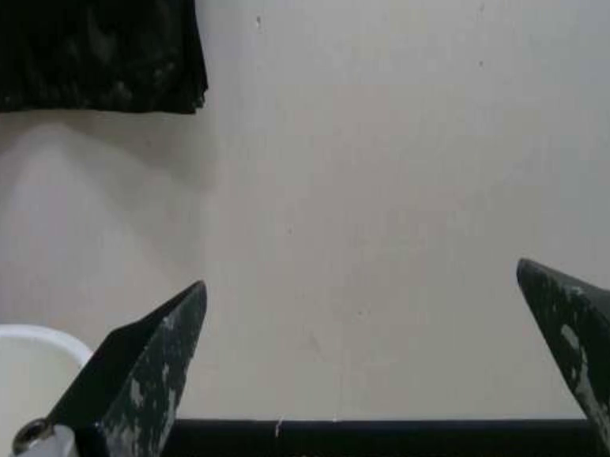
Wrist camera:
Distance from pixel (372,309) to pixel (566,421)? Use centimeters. Approximately 32.5 cm.
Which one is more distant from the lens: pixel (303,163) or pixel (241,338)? It would be pixel (241,338).
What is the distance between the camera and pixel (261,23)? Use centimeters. About 40.7 cm.
